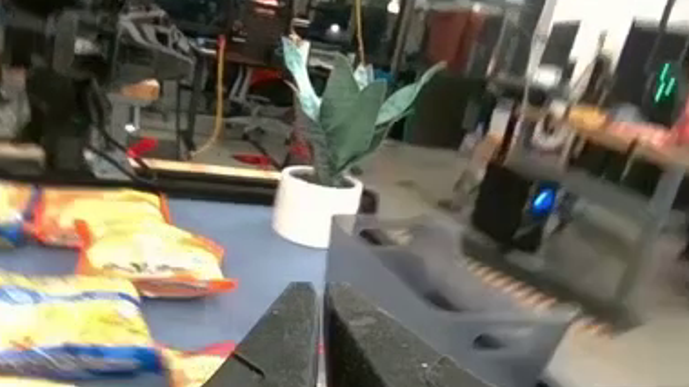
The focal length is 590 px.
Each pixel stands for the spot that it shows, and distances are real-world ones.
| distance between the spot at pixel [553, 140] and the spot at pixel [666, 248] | 91 cm. |
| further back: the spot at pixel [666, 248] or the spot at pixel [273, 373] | The spot at pixel [666, 248]. |
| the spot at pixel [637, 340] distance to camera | 279 cm. |
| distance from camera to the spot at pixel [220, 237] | 62 cm. |
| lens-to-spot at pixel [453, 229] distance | 58 cm. |
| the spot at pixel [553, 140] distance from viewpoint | 401 cm. |
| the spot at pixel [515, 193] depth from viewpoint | 373 cm. |
